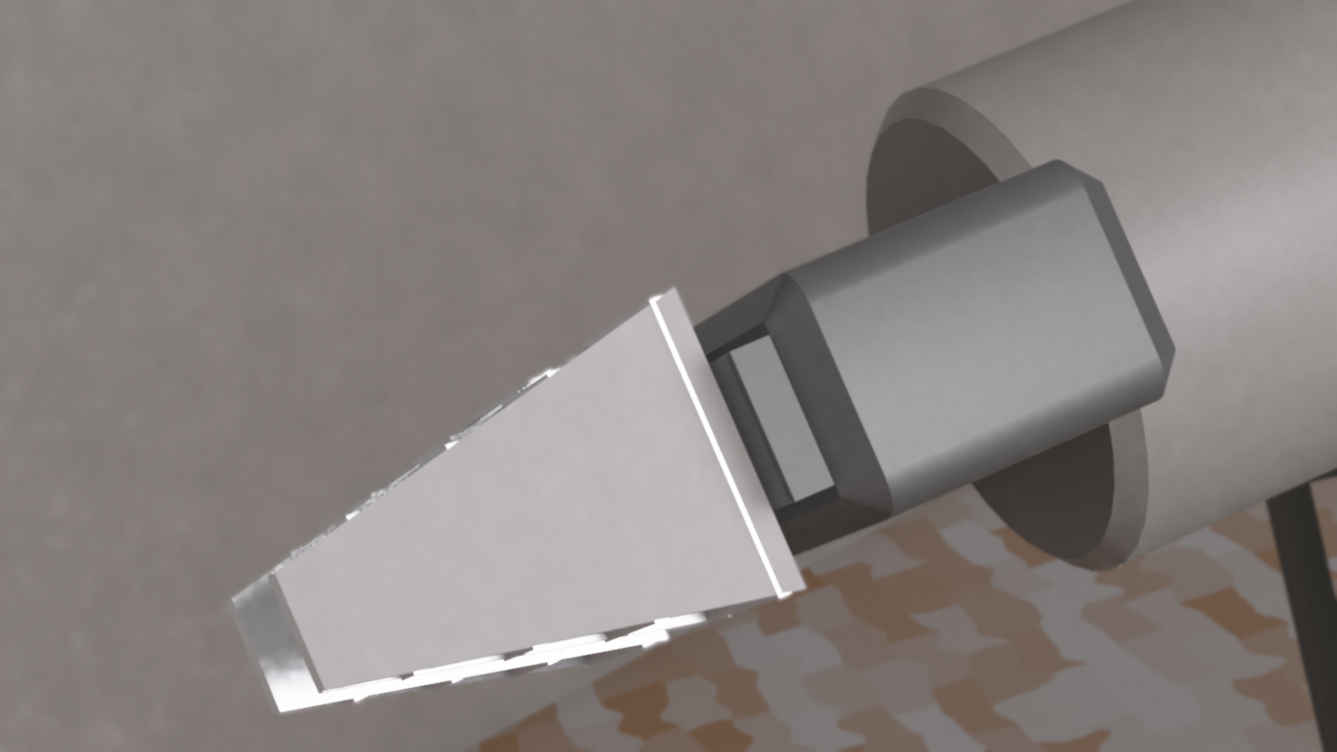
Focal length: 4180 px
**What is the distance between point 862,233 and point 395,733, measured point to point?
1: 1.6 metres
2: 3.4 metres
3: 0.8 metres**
3

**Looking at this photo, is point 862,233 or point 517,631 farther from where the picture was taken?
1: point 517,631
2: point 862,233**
2

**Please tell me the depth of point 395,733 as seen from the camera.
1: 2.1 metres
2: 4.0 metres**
2

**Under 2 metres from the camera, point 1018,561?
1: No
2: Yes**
1

